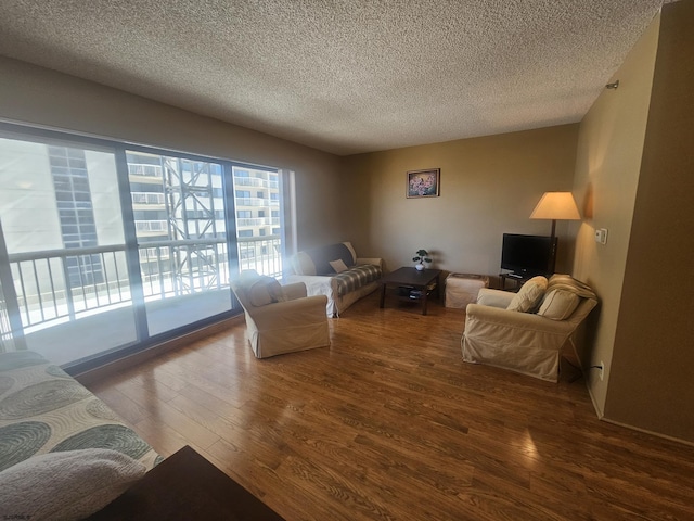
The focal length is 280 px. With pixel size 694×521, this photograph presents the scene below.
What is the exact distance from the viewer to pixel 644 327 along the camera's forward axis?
1.66m

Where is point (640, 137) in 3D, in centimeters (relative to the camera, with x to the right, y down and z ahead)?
(167, -70, 160)

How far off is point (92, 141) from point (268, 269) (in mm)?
2727

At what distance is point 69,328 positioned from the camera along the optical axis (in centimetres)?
307

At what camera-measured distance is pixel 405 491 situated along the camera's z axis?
1384 millimetres

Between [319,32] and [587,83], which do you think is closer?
[319,32]

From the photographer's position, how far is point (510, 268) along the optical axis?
12.3 feet

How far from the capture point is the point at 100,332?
3066 millimetres

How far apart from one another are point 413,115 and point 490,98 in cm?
77

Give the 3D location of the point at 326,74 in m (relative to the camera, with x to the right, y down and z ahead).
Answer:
(-0.15, -1.43, 2.15)

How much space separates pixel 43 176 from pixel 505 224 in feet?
17.3

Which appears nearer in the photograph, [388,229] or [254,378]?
[254,378]

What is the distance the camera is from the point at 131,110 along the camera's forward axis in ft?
7.91

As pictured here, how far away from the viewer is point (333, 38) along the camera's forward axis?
67.7 inches

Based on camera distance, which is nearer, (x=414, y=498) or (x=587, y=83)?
(x=414, y=498)

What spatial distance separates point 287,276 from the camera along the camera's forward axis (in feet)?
13.4

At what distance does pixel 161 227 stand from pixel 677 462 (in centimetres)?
478

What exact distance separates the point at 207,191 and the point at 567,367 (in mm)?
4447

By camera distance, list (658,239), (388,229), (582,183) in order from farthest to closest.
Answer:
(388,229), (582,183), (658,239)

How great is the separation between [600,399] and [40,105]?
4.35m

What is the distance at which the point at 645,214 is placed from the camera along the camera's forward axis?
5.16 ft

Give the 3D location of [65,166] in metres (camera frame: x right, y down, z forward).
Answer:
(-2.70, -0.90, 2.70)

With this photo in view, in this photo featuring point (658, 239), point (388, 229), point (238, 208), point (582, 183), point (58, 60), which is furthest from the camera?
point (388, 229)
